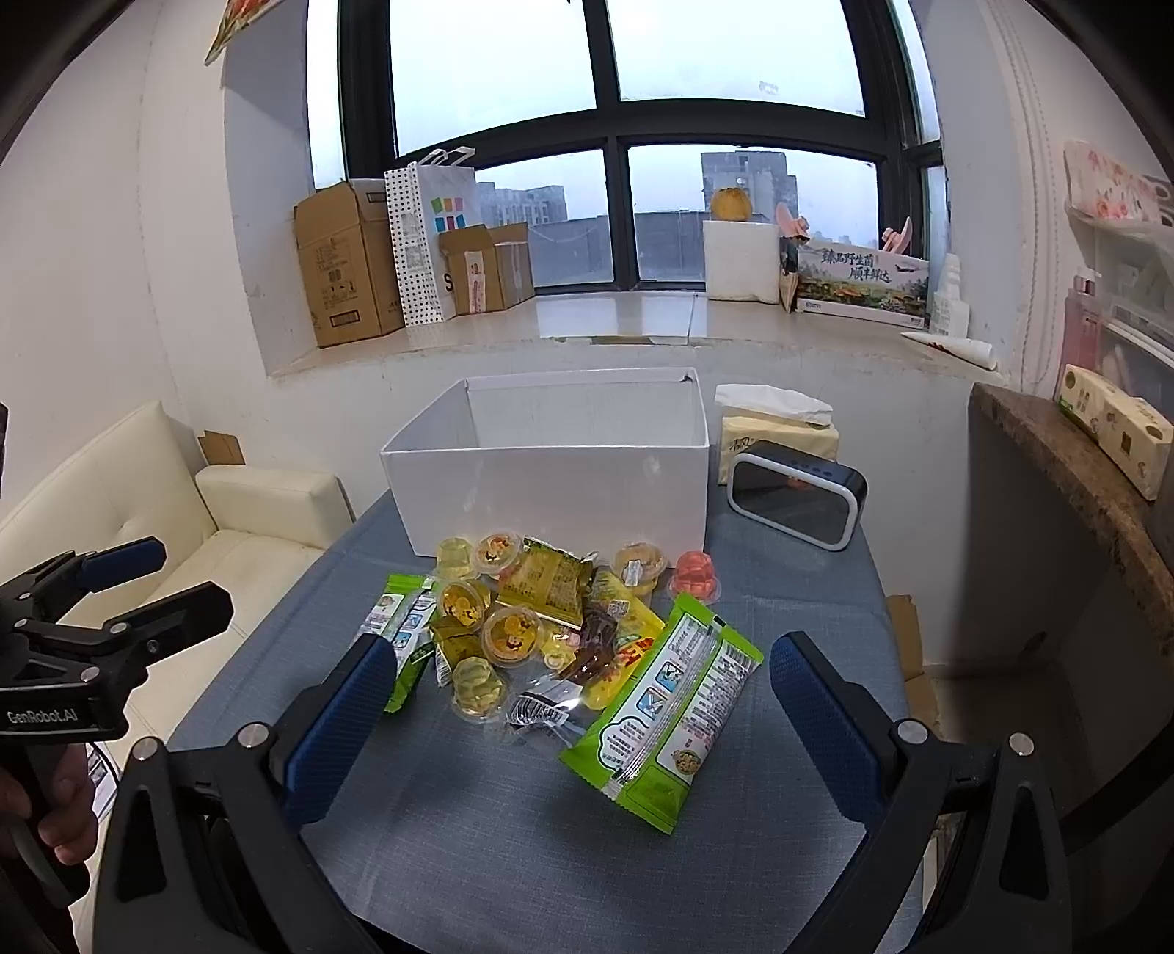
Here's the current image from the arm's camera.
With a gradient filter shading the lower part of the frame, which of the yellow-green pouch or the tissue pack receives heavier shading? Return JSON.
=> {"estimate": "the yellow-green pouch"}
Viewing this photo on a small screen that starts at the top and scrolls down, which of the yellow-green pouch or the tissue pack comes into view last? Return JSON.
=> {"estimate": "the yellow-green pouch"}
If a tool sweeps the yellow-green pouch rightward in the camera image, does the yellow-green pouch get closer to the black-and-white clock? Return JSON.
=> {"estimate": "yes"}
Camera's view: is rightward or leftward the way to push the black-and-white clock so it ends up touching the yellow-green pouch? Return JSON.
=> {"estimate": "leftward"}
